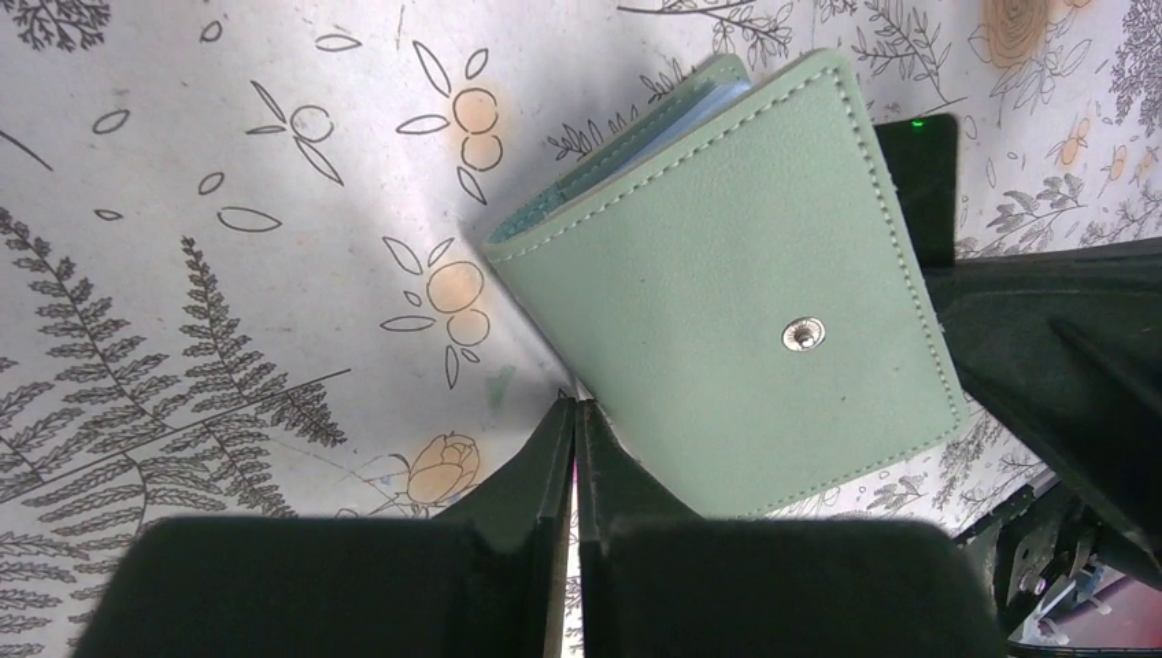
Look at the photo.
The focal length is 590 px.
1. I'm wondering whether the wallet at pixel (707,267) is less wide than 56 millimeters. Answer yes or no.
No
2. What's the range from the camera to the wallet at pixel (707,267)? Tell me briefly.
Looking through the camera, the wallet at pixel (707,267) is about 116 millimeters away.
